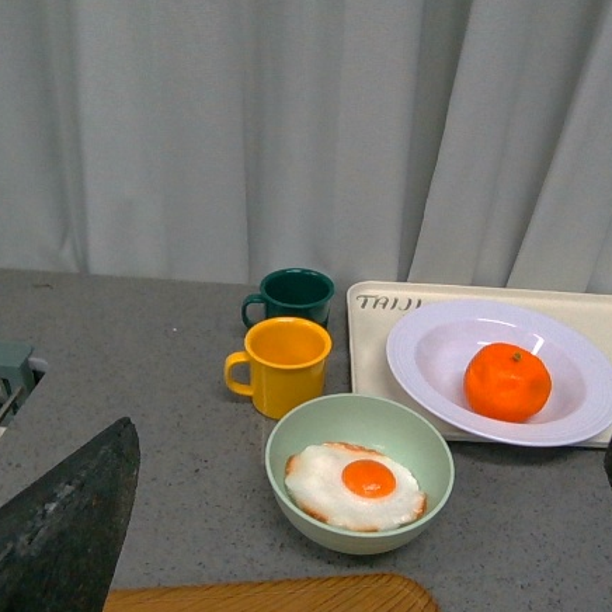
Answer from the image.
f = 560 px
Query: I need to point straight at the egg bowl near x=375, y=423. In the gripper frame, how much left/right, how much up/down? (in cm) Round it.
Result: In the end effector's frame, pointing the fingers straight at the egg bowl near x=375, y=423 calls for a shift of 4 cm to the right and 23 cm down.
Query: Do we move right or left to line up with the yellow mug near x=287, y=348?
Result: Going by the photo, left.
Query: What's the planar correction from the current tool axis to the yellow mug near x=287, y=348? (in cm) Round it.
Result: Shift 4 cm to the left and 21 cm down.
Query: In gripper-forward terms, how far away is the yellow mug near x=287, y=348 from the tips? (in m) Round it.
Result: Approx. 0.38 m.
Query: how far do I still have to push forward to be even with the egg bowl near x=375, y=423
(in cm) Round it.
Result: 29 cm in the pointing direction.
